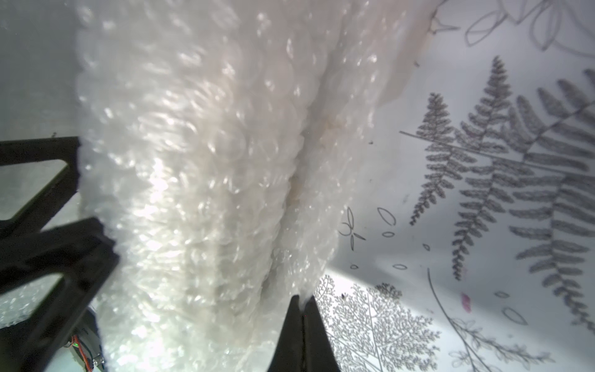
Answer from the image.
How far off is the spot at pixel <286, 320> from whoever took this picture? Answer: About 7.8 centimeters from the camera.
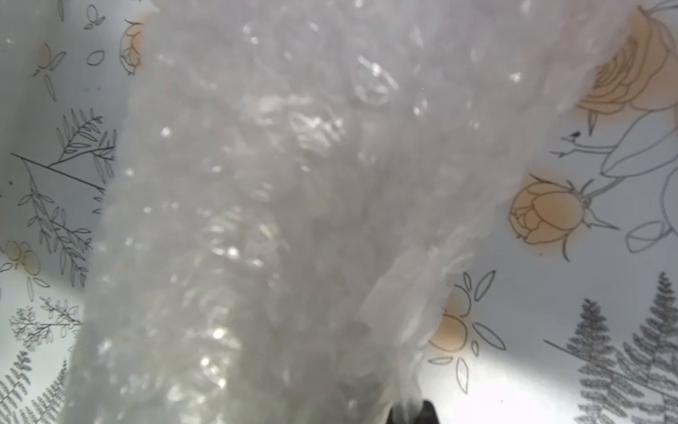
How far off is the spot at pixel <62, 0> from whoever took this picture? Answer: About 16.0 centimeters from the camera.
